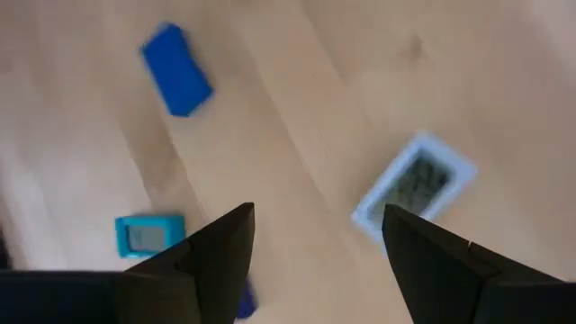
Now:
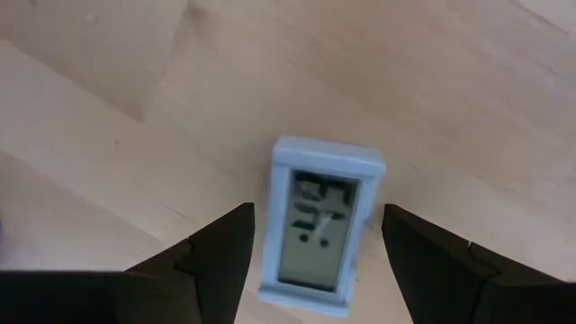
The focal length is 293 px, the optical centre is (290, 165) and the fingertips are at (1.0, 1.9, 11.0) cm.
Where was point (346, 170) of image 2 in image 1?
[456, 164]
